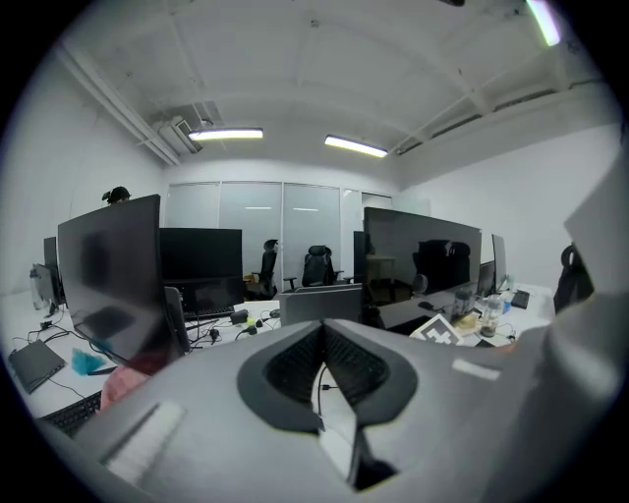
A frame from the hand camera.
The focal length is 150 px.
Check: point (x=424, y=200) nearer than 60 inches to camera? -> no
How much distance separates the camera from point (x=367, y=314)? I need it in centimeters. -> 29.4 centimeters
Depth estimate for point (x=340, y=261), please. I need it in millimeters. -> 2954 millimeters
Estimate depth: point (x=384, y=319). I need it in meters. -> 0.305 meters
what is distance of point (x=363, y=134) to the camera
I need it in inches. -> 108.1 inches
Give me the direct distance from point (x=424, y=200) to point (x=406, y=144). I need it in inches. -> 60.9 inches
